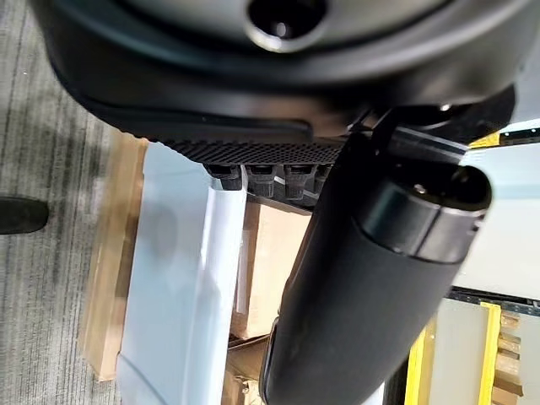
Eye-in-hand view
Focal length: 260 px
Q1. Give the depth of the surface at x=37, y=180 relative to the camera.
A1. ~0.475 metres

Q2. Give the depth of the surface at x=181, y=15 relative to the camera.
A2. ~0.043 metres

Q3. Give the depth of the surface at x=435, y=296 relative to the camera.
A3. ~0.059 metres

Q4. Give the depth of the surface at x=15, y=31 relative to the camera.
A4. ~0.435 metres

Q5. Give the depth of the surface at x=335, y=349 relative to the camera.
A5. ~0.067 metres

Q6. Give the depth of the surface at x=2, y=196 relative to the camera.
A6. ~0.442 metres

